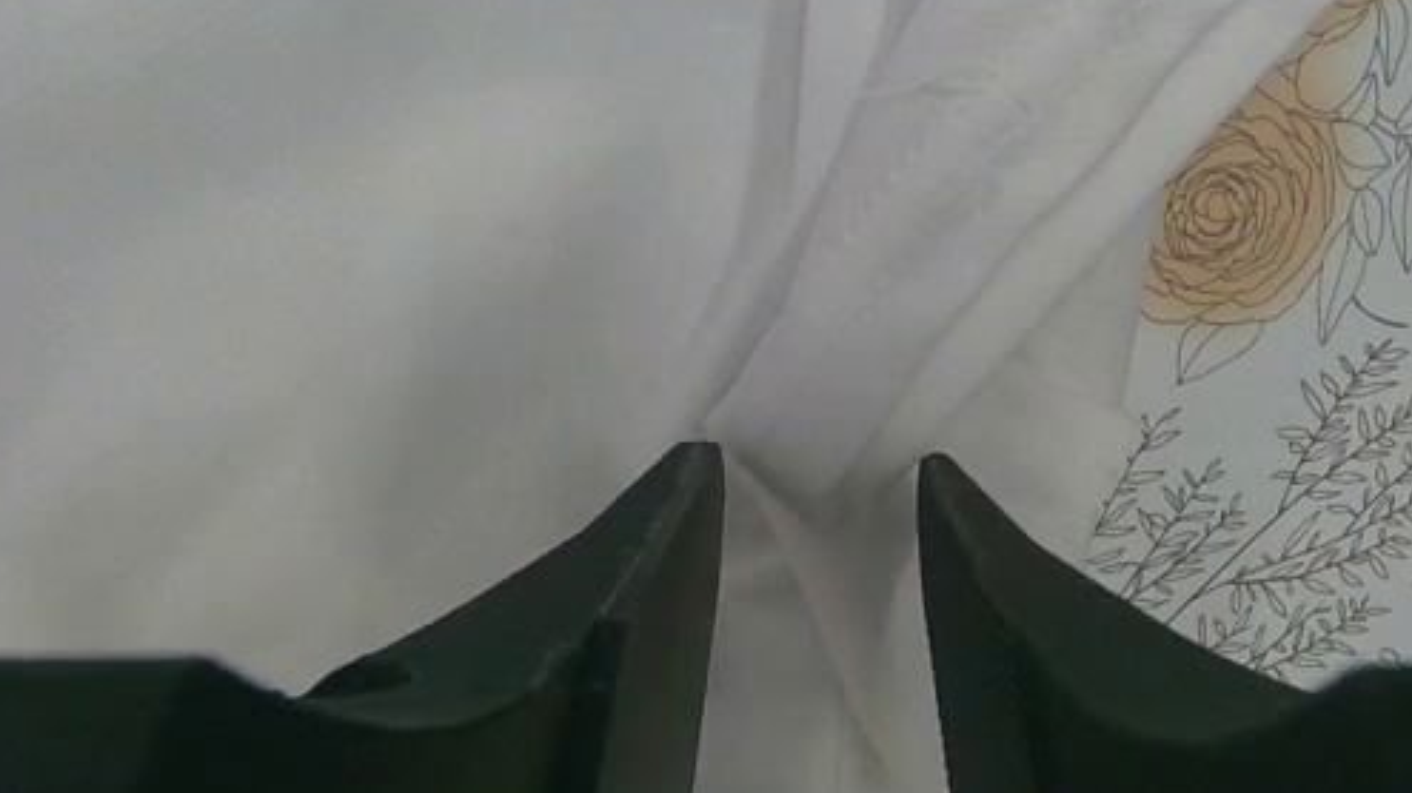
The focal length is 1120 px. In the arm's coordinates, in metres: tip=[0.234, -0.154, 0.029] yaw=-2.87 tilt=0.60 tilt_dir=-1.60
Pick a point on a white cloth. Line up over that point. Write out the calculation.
White cloth: pixel (506, 69)
Going straight down, the gripper lands at: (797, 442)
Offset right in the picture ≈ -0.036 m
Offset up in the picture ≈ 0.052 m
Picture right, in the arm's axes = (cos(yaw), sin(yaw)) = (cos(-2.87), sin(-2.87)) = (-0.963, -0.268)
Picture up, in the arm's axes = (-sin(yaw), cos(yaw)) = (0.268, -0.963)
Move = offset right × picture right + offset up × picture up = -0.036 × (-0.963, -0.268) + 0.052 × (0.268, -0.963) = (0.049, -0.040) m
Goal = tip + move = (0.234, -0.154) + (0.049, -0.040) = (0.283, -0.194) m
Distance to move = √(0.049² + (-0.040)²) = 0.063 m
Lined up before the move (within 0.02 m)? 0.063 ≥ 0.02, so no
